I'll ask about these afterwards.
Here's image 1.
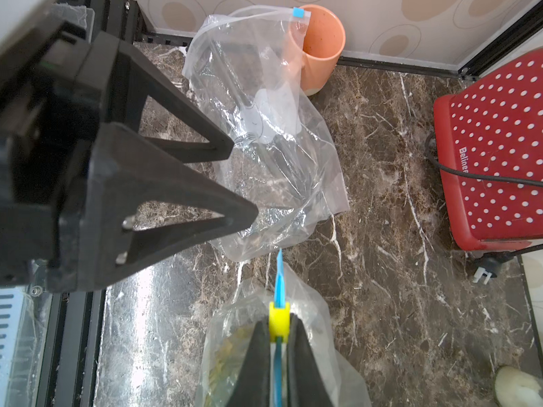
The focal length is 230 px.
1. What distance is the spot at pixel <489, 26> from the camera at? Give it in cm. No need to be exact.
It's 45 centimeters away.
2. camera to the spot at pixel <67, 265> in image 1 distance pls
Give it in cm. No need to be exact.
It's 8 centimeters away.
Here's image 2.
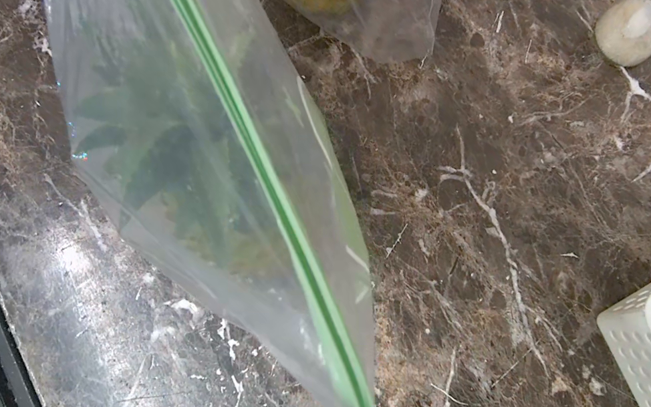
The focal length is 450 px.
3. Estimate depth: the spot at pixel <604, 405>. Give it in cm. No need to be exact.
37 centimeters from the camera.
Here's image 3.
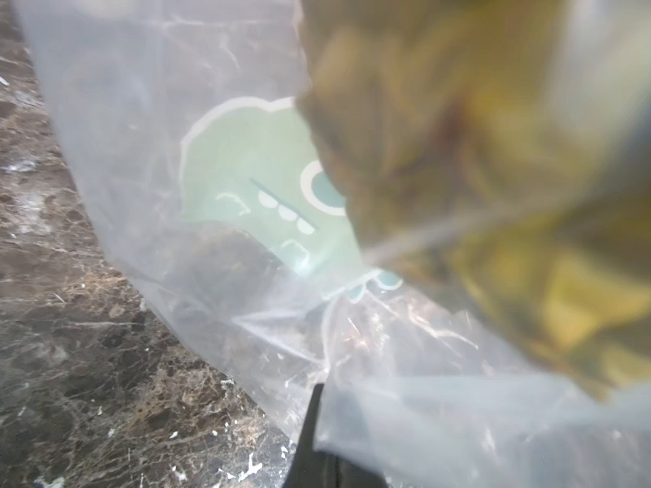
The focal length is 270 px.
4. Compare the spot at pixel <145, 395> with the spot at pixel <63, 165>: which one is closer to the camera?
The spot at pixel <145, 395>.
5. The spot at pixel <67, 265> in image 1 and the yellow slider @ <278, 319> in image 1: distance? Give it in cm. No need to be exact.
Just about 8 centimeters.
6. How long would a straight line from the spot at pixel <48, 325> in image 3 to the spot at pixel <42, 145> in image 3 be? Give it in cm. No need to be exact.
Roughly 14 centimeters.
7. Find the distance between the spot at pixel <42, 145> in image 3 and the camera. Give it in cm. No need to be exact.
The spot at pixel <42, 145> in image 3 sits about 22 centimeters away.
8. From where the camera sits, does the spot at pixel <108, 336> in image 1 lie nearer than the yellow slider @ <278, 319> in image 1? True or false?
false
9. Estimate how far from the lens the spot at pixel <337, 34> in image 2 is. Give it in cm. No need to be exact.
The camera is 44 centimeters from the spot at pixel <337, 34> in image 2.
